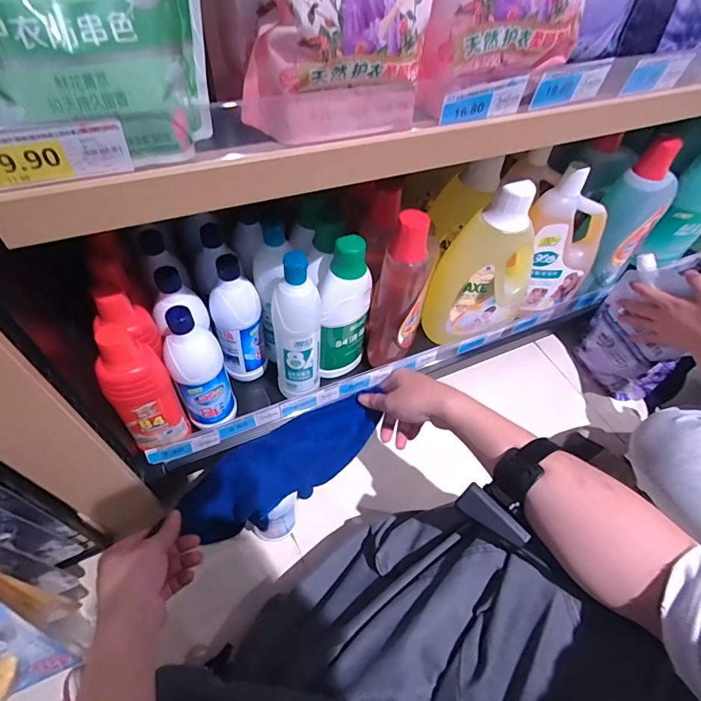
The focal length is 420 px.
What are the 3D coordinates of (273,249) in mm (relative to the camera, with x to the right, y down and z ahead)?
(-99, -129, 534)

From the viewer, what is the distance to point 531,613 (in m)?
0.379

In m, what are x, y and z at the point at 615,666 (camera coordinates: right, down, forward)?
(0.224, 0.267, 0.354)

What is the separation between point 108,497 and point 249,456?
7.82 inches

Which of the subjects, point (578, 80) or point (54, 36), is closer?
point (54, 36)

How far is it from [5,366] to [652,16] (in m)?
0.782

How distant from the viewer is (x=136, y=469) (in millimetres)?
556

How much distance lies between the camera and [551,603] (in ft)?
1.246

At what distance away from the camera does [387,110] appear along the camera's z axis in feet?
1.218

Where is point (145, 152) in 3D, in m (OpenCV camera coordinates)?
(-0.152, -0.146, 0.310)

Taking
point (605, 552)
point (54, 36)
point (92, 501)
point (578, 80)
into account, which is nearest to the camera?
point (54, 36)

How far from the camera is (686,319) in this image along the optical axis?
0.641 meters

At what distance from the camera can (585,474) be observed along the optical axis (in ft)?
1.220

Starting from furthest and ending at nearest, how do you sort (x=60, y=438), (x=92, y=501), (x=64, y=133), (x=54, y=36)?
(x=92, y=501) → (x=60, y=438) → (x=64, y=133) → (x=54, y=36)

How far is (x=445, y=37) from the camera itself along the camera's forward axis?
1.188 ft

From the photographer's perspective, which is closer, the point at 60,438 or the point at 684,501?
the point at 60,438

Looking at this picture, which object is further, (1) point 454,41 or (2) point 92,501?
(2) point 92,501

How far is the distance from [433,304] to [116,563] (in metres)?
0.566

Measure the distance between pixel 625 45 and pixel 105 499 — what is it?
0.867m

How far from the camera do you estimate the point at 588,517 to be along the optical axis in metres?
0.356

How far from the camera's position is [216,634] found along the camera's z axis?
54.4 centimetres

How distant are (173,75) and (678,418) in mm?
662

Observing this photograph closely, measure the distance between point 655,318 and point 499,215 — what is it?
0.347 m
